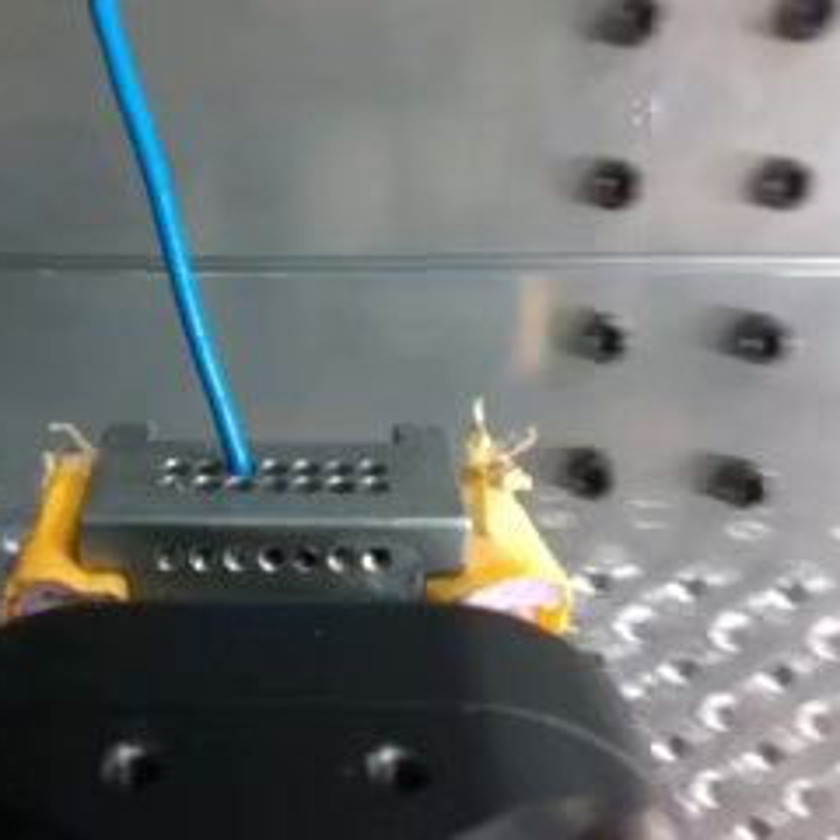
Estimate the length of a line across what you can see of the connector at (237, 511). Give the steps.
Physical size ≈ 4.3 cm
Edge pixels: (85, 511), (463, 511)
Apparent size = 463 − 85 = 378 px
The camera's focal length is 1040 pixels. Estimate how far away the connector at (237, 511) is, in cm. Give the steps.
Depth = focal length × physical size / apparent size = 1040 × 4.3 / 378 = 11.8 cm
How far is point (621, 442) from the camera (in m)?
0.225
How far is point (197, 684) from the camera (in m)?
0.079
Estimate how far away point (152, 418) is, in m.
0.248
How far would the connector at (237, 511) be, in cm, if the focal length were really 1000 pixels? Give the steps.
Depth = focal length × physical size / apparent size = 1000 × 4.3 / 378 = 11.4 cm
